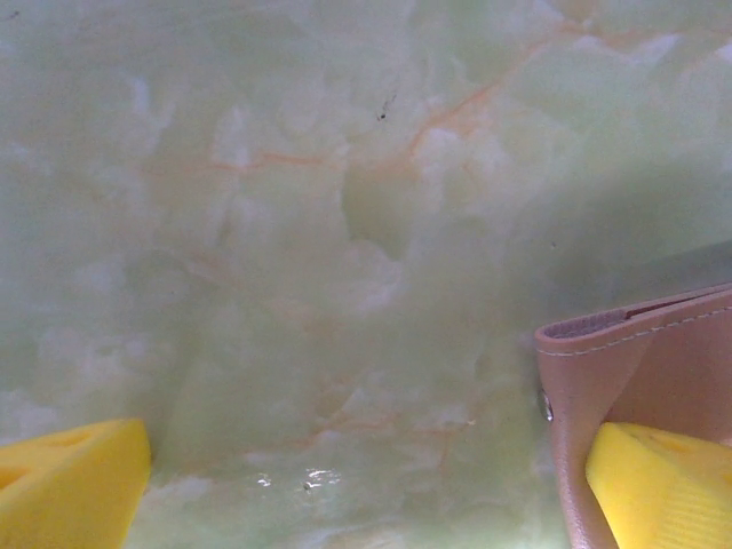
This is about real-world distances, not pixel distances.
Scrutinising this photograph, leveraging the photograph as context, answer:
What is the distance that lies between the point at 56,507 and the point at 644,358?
0.339 feet

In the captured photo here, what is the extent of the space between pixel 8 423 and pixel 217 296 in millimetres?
52

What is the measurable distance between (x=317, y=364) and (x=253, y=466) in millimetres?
27

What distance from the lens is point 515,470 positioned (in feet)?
0.326

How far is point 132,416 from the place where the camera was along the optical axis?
0.095 m

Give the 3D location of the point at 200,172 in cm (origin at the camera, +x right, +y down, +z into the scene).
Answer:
(-3.3, -2.0, 9.0)

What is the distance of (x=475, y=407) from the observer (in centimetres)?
9.7

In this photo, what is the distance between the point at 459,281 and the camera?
3.70 inches

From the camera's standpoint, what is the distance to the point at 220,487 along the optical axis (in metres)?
0.097

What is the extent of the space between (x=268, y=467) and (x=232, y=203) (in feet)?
0.187

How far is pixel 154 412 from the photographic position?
9.5cm

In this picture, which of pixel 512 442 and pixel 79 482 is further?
pixel 512 442

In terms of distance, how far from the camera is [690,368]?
85 millimetres

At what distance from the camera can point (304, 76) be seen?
88 millimetres

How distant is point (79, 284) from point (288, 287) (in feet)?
0.140

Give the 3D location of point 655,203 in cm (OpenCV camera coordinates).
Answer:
(6.1, -1.5, 9.4)

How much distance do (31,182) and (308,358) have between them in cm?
6.5

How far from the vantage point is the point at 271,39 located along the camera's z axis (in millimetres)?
87

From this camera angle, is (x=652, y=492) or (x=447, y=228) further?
(x=447, y=228)

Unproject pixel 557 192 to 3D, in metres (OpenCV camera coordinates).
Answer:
(0.040, -0.017, 0.093)
